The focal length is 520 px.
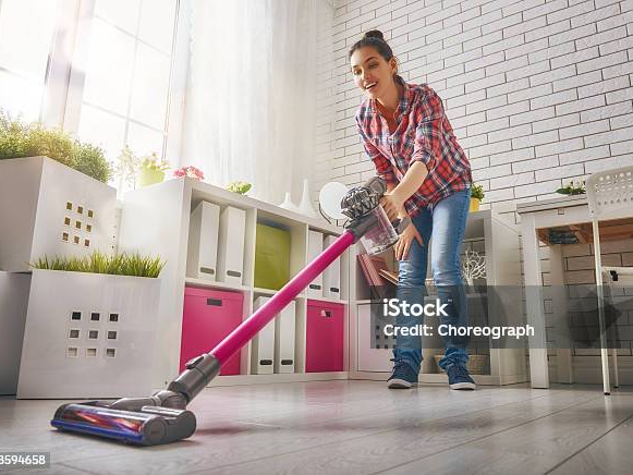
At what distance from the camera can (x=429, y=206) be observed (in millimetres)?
2048

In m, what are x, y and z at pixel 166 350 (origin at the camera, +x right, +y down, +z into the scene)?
(-0.55, 0.41, 1.89)

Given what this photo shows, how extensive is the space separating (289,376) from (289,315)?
0.28 meters

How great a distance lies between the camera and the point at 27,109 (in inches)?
90.3

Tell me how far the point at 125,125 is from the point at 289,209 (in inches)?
37.8

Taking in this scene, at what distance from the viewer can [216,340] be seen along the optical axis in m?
2.10

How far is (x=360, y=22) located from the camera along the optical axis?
12.5 ft

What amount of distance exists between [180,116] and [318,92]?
1.26 meters

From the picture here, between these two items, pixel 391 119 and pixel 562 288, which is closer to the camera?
pixel 391 119

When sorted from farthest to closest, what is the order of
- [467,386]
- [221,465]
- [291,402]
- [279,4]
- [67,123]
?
[279,4]
[67,123]
[467,386]
[291,402]
[221,465]

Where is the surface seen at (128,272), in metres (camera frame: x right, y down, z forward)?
(-0.53, 0.10, 1.46)

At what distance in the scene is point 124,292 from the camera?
1.43m

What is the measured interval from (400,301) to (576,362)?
1183 mm

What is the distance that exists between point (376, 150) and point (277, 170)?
127 cm

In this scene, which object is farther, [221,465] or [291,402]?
[291,402]

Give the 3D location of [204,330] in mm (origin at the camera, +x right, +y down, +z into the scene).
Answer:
(-444, 369, 2063)

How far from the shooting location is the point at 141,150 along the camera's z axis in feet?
9.12

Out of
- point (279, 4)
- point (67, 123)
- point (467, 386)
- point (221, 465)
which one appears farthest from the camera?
point (279, 4)

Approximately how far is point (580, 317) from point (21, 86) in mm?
2902

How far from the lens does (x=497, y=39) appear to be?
3.16 meters

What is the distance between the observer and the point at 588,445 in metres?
0.79

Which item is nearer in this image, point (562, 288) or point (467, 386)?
point (467, 386)

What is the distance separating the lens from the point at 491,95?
3.09 metres
